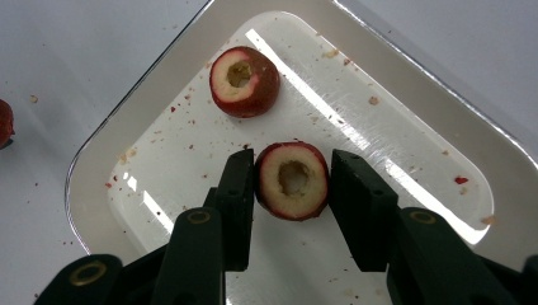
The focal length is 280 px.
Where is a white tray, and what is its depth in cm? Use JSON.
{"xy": [149, 163], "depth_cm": 13.8}
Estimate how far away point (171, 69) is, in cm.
12.8
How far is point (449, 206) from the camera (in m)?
0.102
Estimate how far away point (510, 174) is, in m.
0.091
